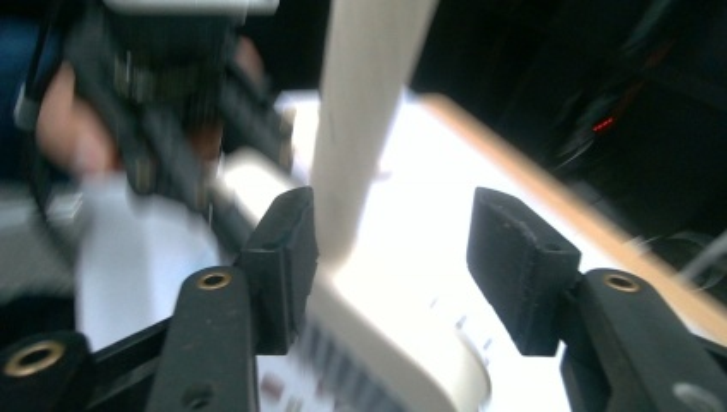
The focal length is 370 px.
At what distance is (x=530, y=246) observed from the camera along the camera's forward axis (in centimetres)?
7.5

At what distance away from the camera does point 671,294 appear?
0.415 metres

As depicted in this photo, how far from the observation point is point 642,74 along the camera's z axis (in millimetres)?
1388

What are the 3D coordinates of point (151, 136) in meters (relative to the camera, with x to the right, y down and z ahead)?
(-0.088, -0.029, 0.154)

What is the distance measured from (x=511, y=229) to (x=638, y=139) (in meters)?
1.899

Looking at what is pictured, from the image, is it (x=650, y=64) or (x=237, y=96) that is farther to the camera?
(x=650, y=64)

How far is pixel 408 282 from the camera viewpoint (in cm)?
34.2

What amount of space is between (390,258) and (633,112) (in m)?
1.730

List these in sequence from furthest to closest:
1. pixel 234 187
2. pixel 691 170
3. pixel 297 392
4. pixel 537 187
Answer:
1. pixel 691 170
2. pixel 537 187
3. pixel 297 392
4. pixel 234 187

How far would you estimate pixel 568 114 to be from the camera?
5.284 feet

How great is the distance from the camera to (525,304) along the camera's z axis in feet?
0.253

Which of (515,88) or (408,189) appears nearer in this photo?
(408,189)

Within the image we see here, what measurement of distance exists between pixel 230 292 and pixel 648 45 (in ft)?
5.826

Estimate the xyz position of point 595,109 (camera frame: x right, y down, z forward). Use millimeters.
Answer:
(1055, -438, 1677)

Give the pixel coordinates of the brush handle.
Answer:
(364, 110)

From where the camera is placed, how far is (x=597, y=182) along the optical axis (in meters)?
1.755

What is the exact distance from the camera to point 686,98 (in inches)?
55.18

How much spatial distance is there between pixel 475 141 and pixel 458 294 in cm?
32.3
